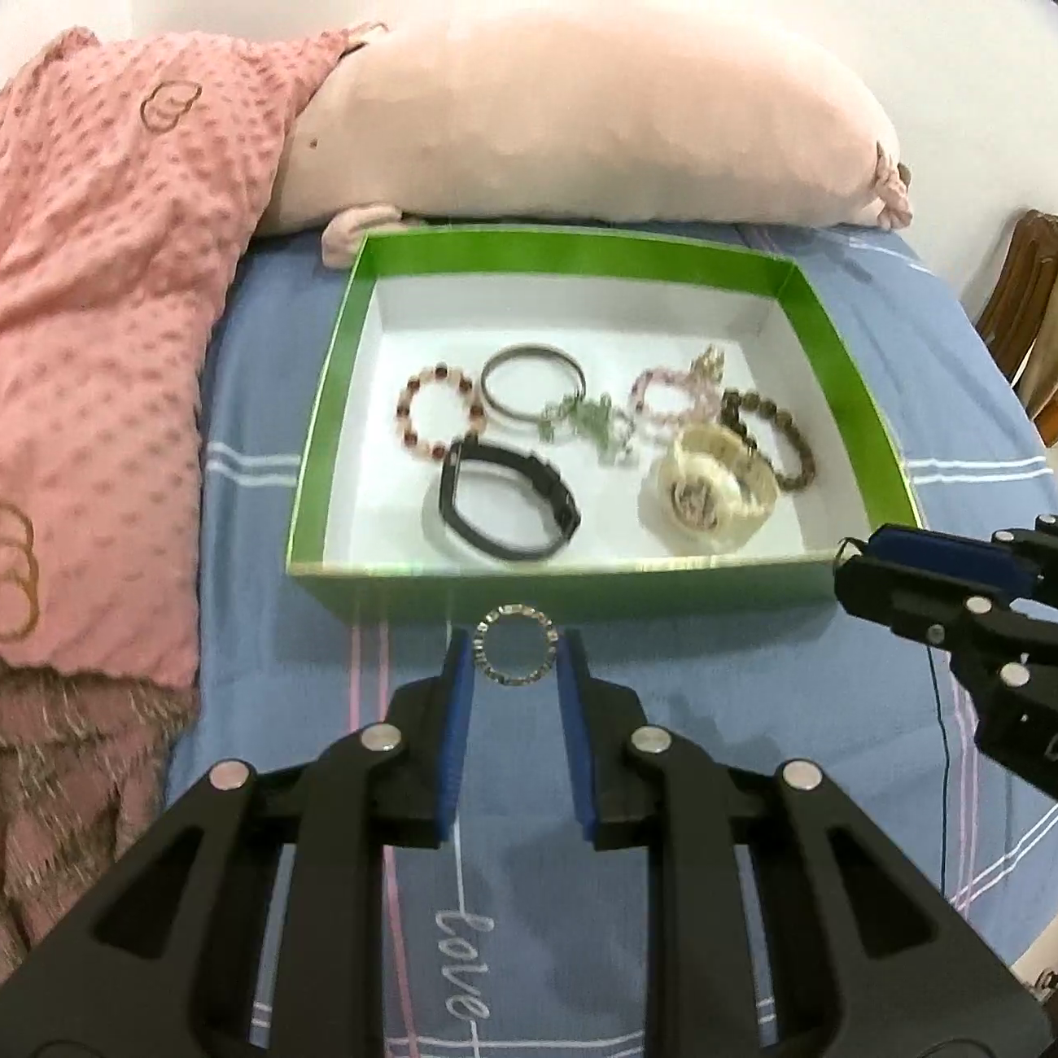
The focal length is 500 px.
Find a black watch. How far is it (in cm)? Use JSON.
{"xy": [541, 475], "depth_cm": 24.6}
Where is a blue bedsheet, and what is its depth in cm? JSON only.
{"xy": [513, 931], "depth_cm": 16.8}
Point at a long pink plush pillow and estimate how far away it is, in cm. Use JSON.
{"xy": [640, 111], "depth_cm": 27.1}
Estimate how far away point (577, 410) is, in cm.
27.4
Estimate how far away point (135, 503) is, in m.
0.186
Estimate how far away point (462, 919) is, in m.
0.170
